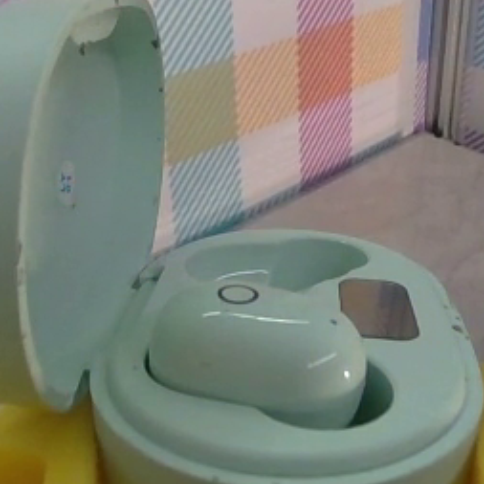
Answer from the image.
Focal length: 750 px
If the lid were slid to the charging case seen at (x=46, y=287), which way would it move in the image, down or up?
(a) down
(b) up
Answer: a
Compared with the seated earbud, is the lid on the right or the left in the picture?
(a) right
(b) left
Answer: b
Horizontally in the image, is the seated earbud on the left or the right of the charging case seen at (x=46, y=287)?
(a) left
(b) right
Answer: b
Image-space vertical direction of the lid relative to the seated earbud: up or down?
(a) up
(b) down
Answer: a
